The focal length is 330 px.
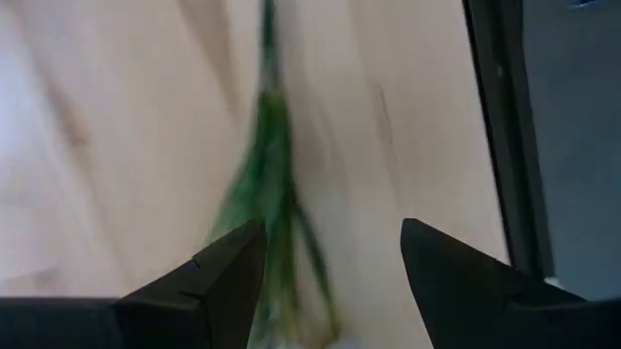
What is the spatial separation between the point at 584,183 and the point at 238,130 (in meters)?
0.19

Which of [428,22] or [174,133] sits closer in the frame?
[428,22]

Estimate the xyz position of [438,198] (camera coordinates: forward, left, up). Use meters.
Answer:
(0.180, -0.070, -0.013)

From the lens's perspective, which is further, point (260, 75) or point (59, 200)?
point (59, 200)

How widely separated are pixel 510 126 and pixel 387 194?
0.237ft

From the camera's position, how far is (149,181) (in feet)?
0.63

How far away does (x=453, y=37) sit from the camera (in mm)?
162

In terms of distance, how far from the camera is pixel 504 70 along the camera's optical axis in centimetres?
16.4

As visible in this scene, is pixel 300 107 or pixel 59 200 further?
pixel 59 200

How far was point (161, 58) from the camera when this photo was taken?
177mm

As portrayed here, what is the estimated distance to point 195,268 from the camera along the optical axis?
69 mm

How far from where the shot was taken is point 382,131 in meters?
0.17

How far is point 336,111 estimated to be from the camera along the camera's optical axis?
0.17 metres

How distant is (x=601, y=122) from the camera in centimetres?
16.5

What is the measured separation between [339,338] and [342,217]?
0.08 meters

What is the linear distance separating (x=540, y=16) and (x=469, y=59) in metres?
0.04

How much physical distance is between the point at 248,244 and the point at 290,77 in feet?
0.38

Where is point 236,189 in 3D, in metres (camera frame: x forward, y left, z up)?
(0.187, 0.043, -0.009)

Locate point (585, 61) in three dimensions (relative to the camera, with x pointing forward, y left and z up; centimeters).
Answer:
(16.0, -13.5, 5.5)

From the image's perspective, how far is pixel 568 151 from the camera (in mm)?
169

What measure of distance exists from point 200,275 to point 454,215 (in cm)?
15.4
